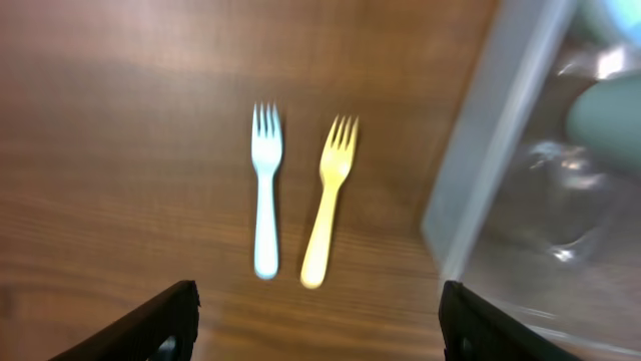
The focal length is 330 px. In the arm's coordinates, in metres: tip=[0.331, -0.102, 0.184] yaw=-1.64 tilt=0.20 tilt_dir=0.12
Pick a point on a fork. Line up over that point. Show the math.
Fork: pixel (337, 158)
Spot straight below the gripper: (329, 164)
Offset right in the picture ≈ 0.007 m
Offset up in the picture ≈ 0.005 m
Picture right, in the arm's axes = (cos(yaw), sin(yaw)) = (cos(-1.64), sin(-1.64)) = (-0.069, -0.998)
Picture up, in the arm's axes = (-sin(yaw), cos(yaw)) = (0.998, -0.069)
Move = offset right * picture right + offset up * picture up = 0.007 * (-0.069, -0.998) + 0.005 * (0.998, -0.069) = (0.005, -0.007) m
Goal = tip + move = (0.331, -0.102) + (0.005, -0.007) = (0.336, -0.109) m
Distance to move = sqrt(0.005^2 + (-0.007)^2) = 0.009 m
Lined up already (within 0.02 m)? 0.009 < 0.02, so yes
